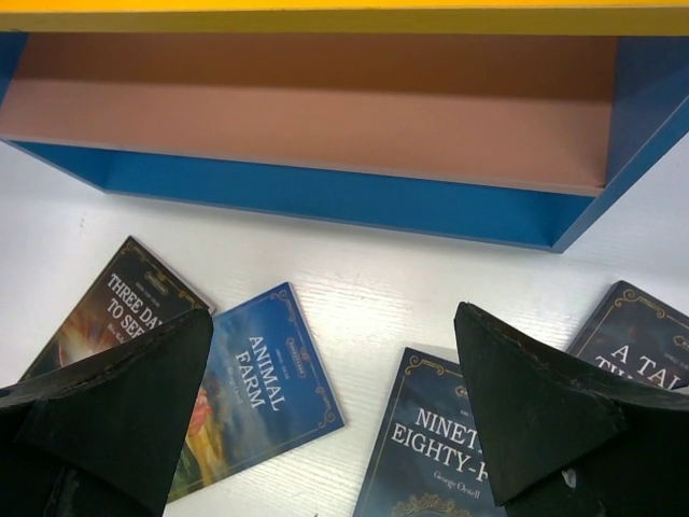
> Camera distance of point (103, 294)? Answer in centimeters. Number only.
45.9
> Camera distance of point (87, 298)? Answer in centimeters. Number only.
46.5
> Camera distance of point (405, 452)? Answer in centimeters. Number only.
34.1
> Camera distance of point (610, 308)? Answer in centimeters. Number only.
33.8
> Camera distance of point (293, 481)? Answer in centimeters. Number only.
37.7
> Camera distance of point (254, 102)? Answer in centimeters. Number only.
31.3
